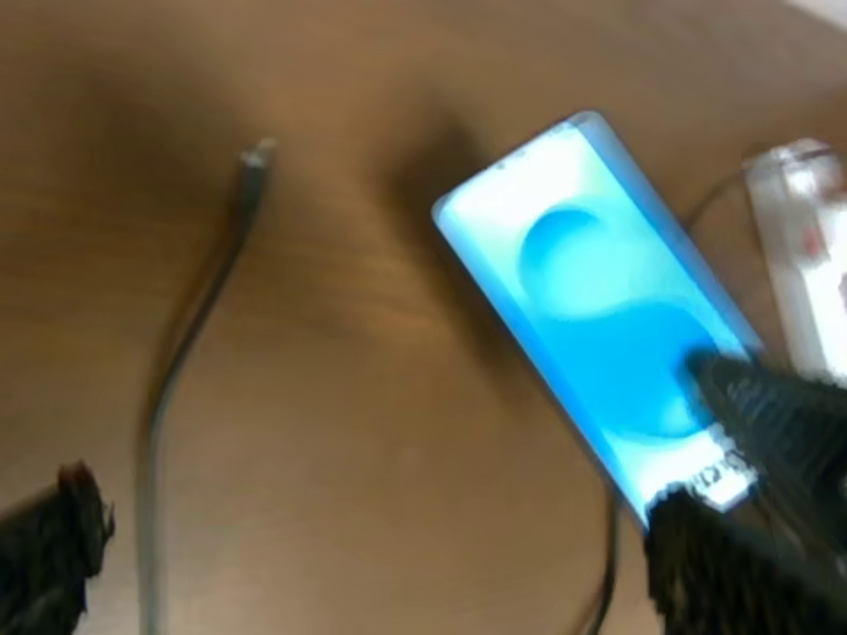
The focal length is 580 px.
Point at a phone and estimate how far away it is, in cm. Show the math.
Pixel: (556, 223)
Opposite edges: (510, 155), (743, 495)
Span in pixels = √((743 − 510)² + (495 − 155)²) = 412 px
Real span ≈ 15.4 cm
Distance from the camera = focal length × real span ÷ span in pixels = 580 × 15.4 ÷ 412 = 21.7 cm
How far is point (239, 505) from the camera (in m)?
0.231
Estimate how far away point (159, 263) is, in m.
0.233
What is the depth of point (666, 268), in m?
0.216
